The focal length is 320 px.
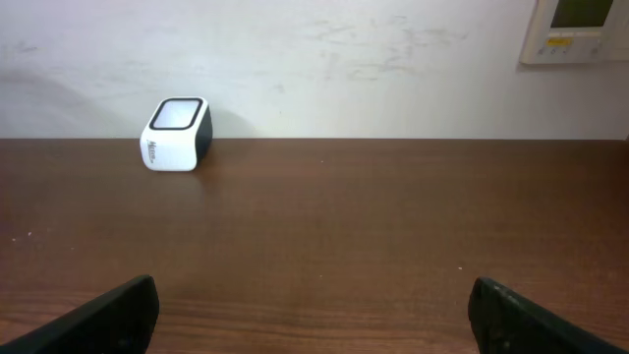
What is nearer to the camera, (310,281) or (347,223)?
(310,281)

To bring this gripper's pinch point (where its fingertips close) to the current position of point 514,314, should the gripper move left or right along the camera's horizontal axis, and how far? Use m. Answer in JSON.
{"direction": "right", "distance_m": 0.048}

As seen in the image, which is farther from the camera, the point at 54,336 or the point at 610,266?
the point at 610,266

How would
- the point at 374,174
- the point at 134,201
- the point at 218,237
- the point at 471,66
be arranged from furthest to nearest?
the point at 471,66 > the point at 374,174 > the point at 134,201 > the point at 218,237

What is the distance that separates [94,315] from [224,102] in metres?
0.58

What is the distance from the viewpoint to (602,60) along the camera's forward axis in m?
0.53

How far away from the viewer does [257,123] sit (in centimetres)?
62.5

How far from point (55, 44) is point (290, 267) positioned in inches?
23.53

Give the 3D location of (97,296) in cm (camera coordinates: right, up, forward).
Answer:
(-20.6, -11.6, 30.5)

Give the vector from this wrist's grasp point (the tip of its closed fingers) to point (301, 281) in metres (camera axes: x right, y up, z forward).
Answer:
(-0.010, -0.071, 0.223)

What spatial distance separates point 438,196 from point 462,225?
0.07 m

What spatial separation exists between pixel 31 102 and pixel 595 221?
95.7cm

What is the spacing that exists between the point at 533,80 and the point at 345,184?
0.39 meters

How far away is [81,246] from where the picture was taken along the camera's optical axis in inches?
14.43

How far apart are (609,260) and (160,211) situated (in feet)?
1.73

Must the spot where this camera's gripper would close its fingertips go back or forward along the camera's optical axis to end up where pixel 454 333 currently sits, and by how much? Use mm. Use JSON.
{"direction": "forward", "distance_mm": 171}

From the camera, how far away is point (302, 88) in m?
0.59

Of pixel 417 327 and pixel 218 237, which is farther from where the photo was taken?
pixel 218 237

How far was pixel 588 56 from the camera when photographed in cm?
52.4

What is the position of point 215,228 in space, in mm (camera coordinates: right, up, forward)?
(-118, -65, 392)

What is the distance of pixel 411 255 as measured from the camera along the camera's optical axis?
34.8 centimetres

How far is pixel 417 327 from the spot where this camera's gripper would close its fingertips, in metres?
0.22

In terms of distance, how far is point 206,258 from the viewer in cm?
34.8

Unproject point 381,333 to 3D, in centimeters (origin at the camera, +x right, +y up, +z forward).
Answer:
(5.9, -13.3, 26.7)

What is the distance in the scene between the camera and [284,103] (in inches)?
23.69

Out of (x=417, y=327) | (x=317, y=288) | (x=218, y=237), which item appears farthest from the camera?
(x=218, y=237)

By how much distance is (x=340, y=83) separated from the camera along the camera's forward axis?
578mm
